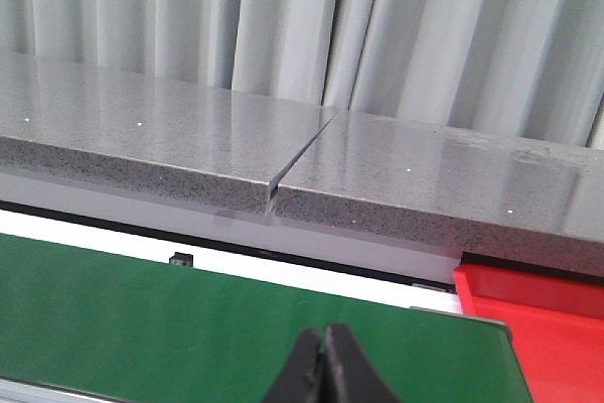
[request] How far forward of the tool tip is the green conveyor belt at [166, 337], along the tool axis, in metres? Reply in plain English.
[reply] The green conveyor belt at [166, 337] lies ahead of the gripper tips, along the gripper axis, by 0.171 m.
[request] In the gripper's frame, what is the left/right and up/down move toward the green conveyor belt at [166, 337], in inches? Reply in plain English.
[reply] To line the gripper up with the green conveyor belt at [166, 337] in its own frame, it should move 3.9 in to the left and 4.0 in down.
